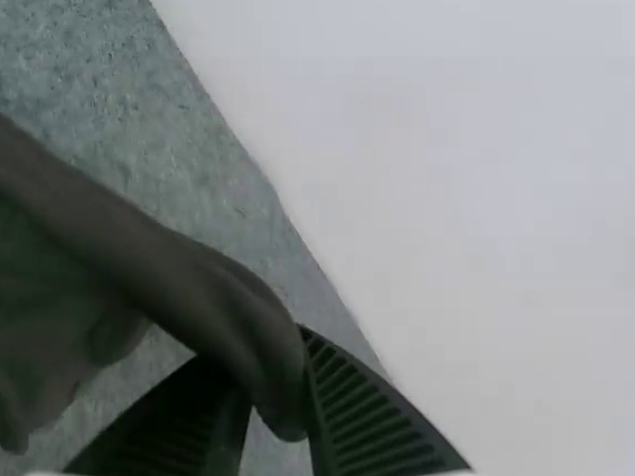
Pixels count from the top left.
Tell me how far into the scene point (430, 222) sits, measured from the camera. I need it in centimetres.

37.9cm

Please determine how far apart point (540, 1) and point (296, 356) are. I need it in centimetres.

23.3cm

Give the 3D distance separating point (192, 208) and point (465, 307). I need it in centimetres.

23.6cm

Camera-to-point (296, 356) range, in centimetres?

11.3cm

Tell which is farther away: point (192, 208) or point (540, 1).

Point (192, 208)

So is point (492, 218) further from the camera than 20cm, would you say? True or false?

True

